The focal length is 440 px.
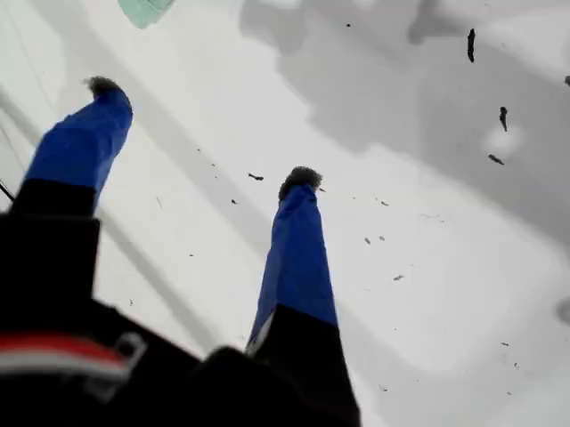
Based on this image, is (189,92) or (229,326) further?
(229,326)

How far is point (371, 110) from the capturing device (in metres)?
0.193

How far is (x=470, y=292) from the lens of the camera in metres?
0.212

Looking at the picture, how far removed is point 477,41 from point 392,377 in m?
0.202

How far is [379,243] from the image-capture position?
0.228 m

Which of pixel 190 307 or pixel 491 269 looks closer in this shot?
pixel 491 269

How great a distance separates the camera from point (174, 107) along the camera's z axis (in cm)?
27.7

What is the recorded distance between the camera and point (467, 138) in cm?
17.6

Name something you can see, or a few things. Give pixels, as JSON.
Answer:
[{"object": "tshirt", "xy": [142, 10]}]

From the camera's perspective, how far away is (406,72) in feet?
0.581

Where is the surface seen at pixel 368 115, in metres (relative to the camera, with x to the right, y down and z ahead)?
(0.038, -0.044, 0.195)

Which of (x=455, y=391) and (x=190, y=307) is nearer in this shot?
(x=455, y=391)

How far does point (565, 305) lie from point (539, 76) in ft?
0.327

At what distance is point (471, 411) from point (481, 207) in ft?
0.439

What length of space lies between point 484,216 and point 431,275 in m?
0.045

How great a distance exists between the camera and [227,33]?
22.0cm

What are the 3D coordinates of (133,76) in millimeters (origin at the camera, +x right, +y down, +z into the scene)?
(-98, -90, 288)

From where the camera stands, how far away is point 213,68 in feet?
0.779
